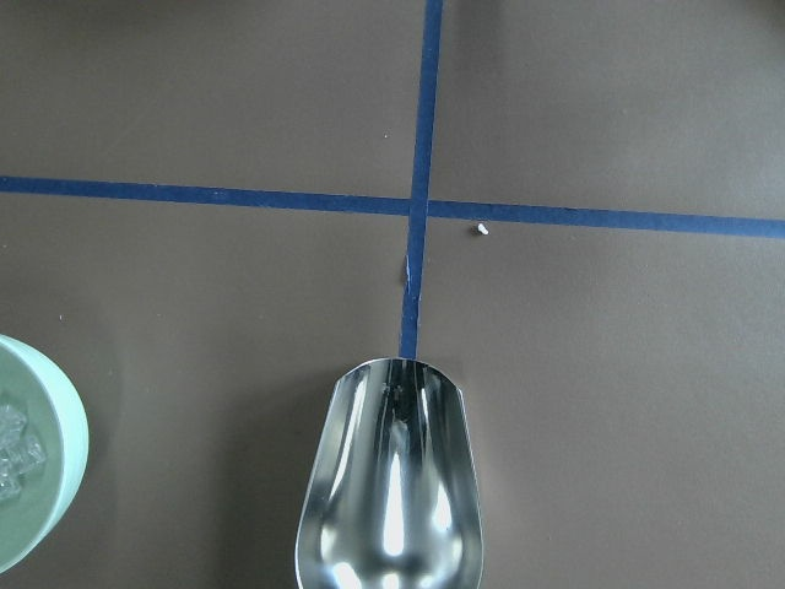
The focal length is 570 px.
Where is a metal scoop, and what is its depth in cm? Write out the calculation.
Location: (361, 524)
Edges: (312, 473), (474, 473)
Span in the image = 474 - 312 = 162 px
True span ≈ 8.9 cm
Depth = focal length × true span / span in the image = 570 × 8.9 / 162 = 31.3 cm
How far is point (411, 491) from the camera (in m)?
0.308
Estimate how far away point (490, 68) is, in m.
0.337
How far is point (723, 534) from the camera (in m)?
0.322
